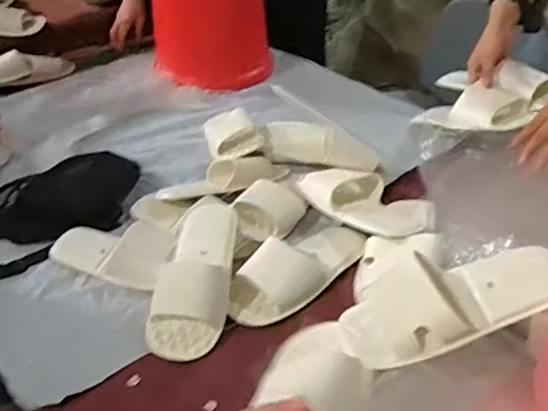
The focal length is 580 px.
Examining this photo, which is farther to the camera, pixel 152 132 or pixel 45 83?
pixel 45 83

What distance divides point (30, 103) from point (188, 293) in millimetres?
817

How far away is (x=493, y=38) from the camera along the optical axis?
1.143 m

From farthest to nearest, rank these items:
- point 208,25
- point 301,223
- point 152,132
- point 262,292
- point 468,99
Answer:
point 208,25 → point 152,132 → point 468,99 → point 301,223 → point 262,292

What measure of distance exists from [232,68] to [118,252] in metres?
0.765

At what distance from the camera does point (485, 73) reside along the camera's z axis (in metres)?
1.131

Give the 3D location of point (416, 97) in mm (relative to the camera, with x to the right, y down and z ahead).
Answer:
(440, -335, 1804)

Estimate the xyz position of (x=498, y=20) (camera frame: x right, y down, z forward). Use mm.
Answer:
(438, -362, 1140)

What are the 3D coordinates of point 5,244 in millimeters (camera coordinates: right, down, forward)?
(-427, 63, 926)

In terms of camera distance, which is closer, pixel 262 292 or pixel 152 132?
pixel 262 292

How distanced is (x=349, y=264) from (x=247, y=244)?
0.154 m

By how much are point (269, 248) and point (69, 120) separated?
2.214ft

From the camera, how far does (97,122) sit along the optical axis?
128.1cm

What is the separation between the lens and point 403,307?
732 mm

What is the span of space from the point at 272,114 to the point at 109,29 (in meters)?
0.611

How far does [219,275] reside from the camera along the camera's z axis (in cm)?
80.2

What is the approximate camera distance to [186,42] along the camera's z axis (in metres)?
1.442

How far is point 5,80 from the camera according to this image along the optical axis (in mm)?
1396

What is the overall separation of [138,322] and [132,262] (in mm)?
110

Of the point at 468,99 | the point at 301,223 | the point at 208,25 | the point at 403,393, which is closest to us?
the point at 403,393

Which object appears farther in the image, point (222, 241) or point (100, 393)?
point (222, 241)

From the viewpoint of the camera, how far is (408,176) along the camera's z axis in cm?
108.4

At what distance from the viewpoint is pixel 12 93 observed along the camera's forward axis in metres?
1.416
